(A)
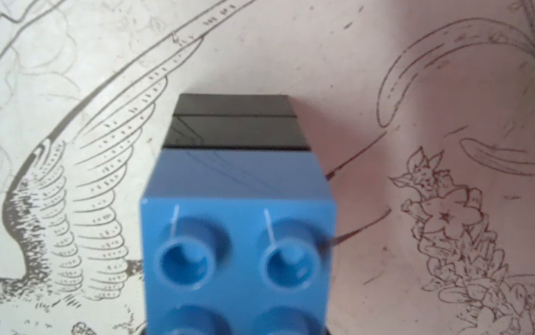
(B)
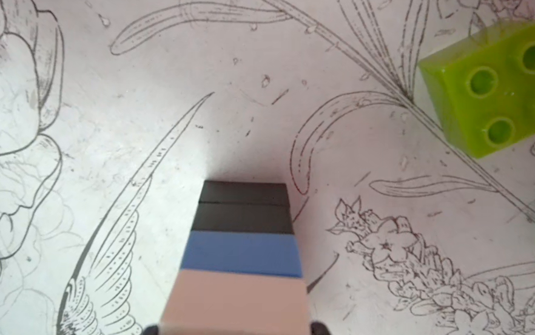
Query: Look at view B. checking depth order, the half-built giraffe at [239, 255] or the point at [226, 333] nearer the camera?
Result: Going with the point at [226, 333].
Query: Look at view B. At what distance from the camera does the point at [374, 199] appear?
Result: 164mm from the camera.
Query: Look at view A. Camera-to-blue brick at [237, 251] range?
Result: Roughly 68mm from the viewpoint.
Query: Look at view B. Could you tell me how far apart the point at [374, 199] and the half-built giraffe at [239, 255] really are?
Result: It comes to 70mm.
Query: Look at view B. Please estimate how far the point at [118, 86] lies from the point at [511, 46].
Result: Around 132mm, point to point.
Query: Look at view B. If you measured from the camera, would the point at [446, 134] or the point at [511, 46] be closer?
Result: The point at [511, 46] is closest.
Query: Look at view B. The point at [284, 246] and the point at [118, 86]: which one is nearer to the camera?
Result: I'd say the point at [284, 246].
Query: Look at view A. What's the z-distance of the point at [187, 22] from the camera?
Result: It's 109mm away.
